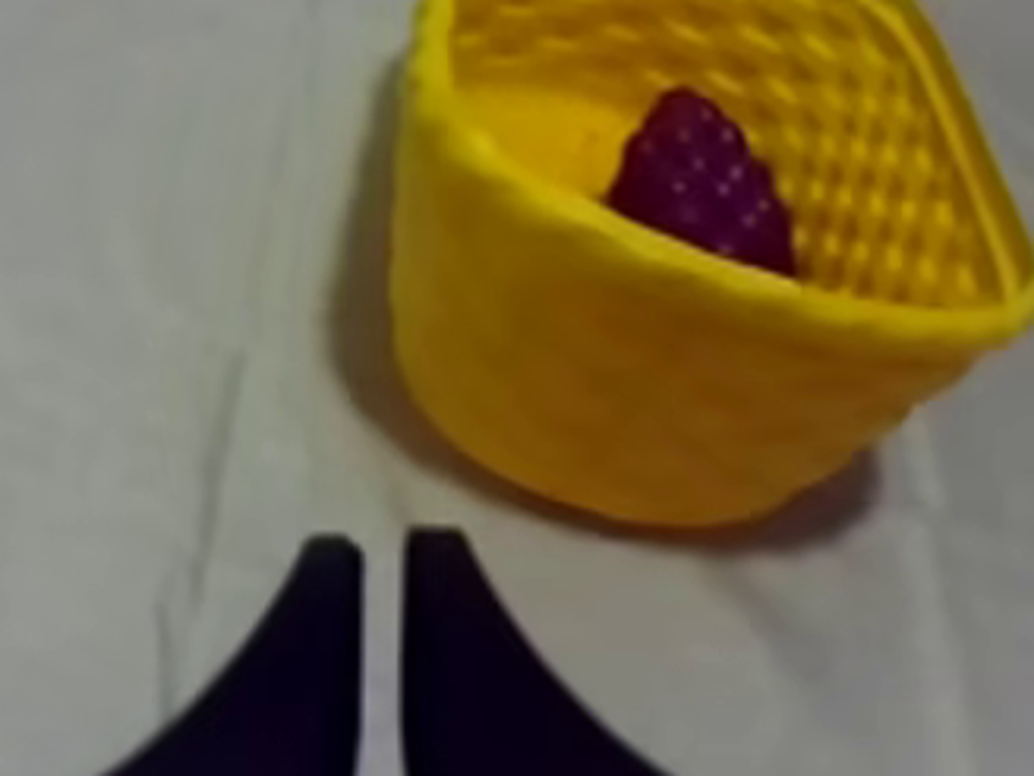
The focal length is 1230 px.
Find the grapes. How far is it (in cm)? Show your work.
Location: (707, 171)
Edges: (629, 141), (786, 206)
Size in the image = sqrt((786 - 629)^2 + (206 - 141)^2) = 170 px
True size ≈ 5.9 cm
Depth = focal length * true size / size in the image = 1230 * 5.9 / 170 = 42.7 cm
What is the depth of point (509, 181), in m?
0.27
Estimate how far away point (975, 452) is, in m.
0.41
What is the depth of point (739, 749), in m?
0.30
